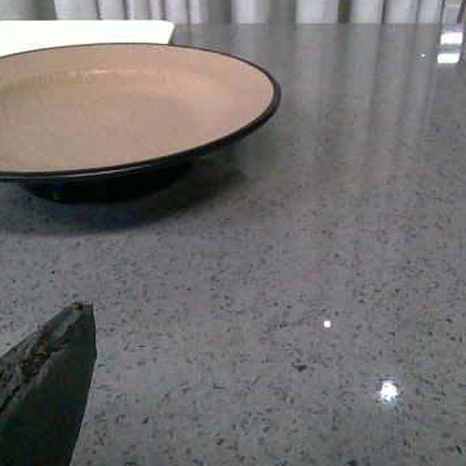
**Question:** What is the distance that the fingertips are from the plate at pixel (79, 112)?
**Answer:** approx 31 centimeters

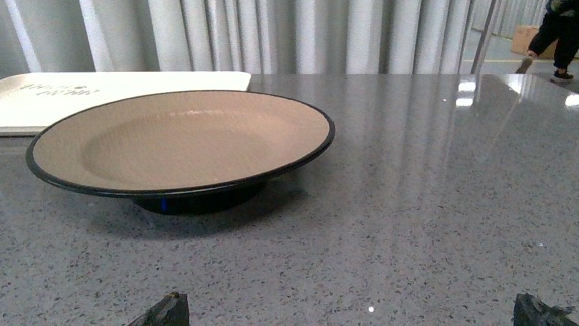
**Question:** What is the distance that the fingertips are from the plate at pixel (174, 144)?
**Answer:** approx 31 centimeters

